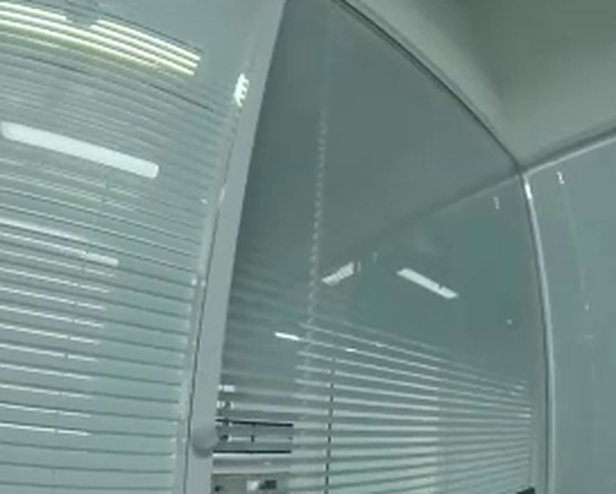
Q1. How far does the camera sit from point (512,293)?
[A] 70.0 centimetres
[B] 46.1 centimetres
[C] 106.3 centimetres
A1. C

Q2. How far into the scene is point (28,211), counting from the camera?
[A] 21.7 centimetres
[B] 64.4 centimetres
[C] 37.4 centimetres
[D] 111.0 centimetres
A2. C

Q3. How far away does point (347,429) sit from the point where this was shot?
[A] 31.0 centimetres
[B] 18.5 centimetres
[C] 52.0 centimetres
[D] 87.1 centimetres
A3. C

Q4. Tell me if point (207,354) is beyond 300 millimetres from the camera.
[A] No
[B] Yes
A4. B

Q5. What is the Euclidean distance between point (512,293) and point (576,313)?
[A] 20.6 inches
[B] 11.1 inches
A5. B

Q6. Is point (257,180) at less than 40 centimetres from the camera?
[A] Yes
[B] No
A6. B

